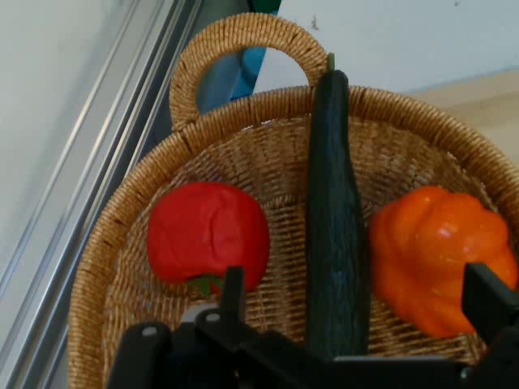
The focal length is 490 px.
<question>Pushing the red pepper @ (208,233) over toward the dark cucumber @ (334,220): right or left, camera view?</question>
<answer>Right</answer>
<question>Using only one horizontal arrow key, which one, left or right, walks a crosshair from the orange pepper @ (438,255) onto the dark cucumber @ (334,220)?</question>
<answer>Left</answer>
<question>Taking error as where the robot ended minus where it should be, in image x increasing rightward: if it should be at the red pepper @ (208,233) but ended at the orange pepper @ (438,255), is the error negative or positive?</question>
<answer>Positive</answer>
